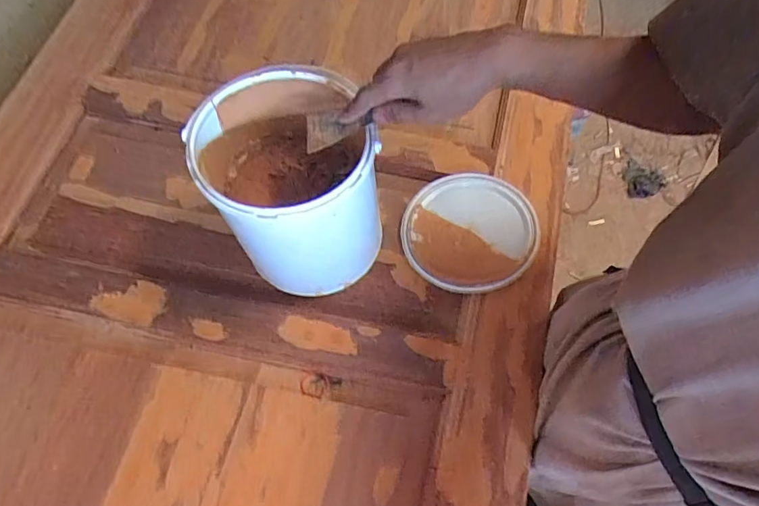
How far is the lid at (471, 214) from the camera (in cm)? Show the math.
Endpoints: (399, 233), (540, 233)
True size ≈ 18.3 cm
Size in pixels = 540 − 399 = 141 px
Focal length ≈ 490 px
Distance = focal length × true size / size in pixels = 490 × 18.3 / 141 = 63.6 cm
